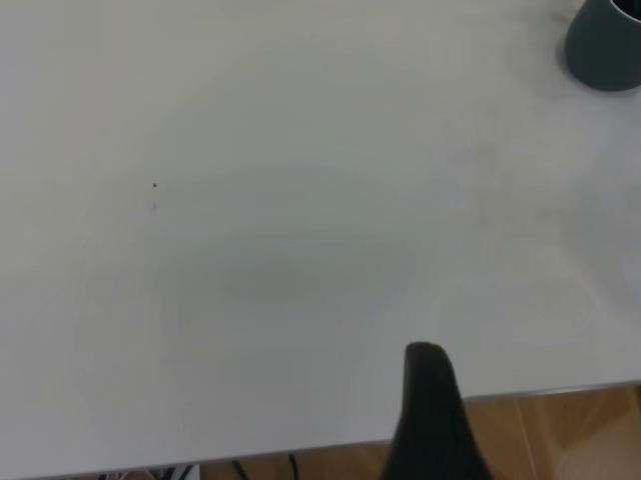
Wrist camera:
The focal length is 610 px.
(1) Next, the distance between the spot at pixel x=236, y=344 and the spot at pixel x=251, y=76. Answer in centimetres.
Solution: Close to 26.5 centimetres.
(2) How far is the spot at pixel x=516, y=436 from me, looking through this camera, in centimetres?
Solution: Its depth is about 121.3 centimetres.
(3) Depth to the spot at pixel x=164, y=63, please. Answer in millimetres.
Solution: It's about 595 millimetres away.
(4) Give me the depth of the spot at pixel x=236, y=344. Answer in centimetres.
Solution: Its depth is about 48.4 centimetres.
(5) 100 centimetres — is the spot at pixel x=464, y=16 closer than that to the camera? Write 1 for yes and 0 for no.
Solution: 1
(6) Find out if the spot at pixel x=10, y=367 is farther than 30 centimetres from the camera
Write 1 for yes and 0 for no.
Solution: 1
